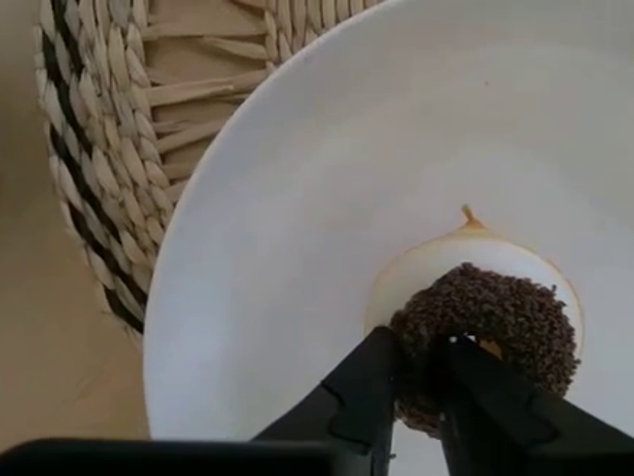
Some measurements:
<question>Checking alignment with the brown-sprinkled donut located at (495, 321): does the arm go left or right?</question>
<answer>right</answer>
